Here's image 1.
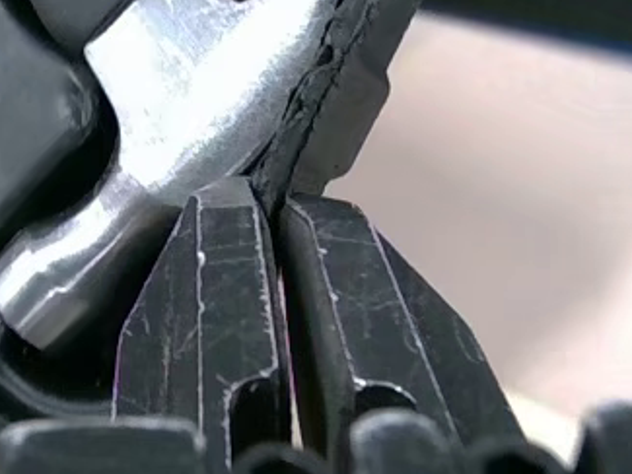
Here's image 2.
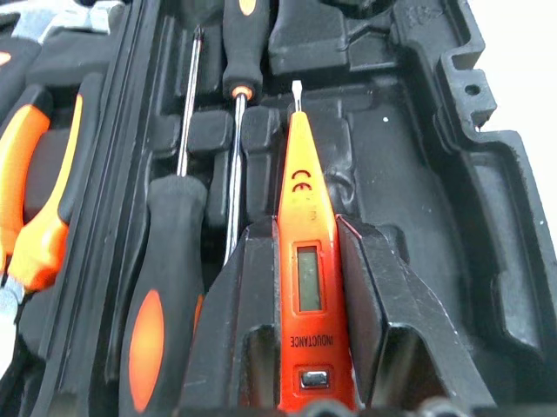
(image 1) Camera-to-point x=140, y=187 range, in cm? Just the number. 9.2
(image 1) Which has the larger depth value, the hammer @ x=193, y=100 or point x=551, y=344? point x=551, y=344
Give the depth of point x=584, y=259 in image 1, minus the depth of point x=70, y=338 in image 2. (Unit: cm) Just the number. 9.7
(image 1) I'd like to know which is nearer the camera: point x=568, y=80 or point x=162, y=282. point x=162, y=282
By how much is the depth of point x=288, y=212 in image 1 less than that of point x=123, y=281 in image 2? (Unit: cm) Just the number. 3.4
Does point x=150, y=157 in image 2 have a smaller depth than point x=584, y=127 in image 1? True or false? true
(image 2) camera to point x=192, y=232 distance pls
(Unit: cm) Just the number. 12.0
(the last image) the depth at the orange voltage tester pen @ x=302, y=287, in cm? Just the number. 8.4
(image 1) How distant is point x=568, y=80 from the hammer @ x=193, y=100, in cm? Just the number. 22.2
